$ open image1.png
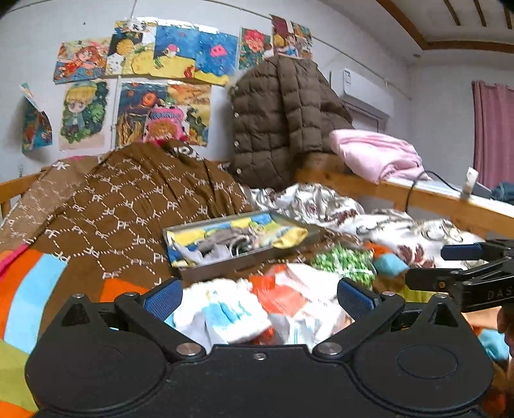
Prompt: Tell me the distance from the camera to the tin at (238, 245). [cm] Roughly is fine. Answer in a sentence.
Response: It's 57 cm away.

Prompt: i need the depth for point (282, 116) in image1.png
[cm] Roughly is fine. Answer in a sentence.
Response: It's roughly 100 cm from the lens.

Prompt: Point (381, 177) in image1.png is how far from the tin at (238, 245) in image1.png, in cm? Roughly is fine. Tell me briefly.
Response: Around 50 cm, point to point.

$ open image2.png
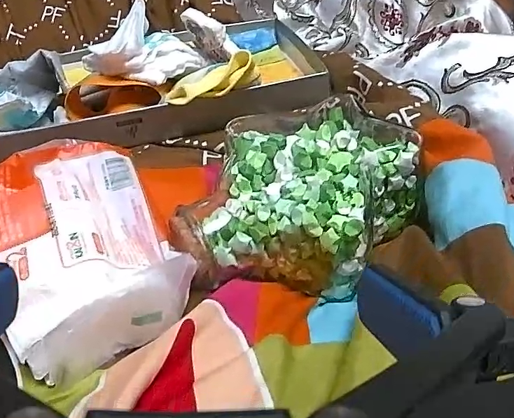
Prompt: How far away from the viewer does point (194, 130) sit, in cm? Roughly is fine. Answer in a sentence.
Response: I'd estimate 49 cm.

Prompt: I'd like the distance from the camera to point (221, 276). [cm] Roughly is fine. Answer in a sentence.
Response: The camera is 33 cm from point (221, 276).

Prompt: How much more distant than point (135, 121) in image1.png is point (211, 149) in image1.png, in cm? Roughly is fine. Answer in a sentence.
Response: The gap is 28 cm.

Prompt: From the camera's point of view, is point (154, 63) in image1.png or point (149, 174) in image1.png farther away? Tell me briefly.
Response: Point (154, 63) in image1.png, I'd say.

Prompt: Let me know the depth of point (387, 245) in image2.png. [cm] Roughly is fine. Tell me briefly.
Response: About 31 cm from the camera.

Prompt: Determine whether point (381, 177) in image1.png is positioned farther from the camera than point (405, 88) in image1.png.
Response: Nope.

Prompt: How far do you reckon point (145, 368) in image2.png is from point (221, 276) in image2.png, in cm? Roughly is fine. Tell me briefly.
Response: Straight line: 8 cm.

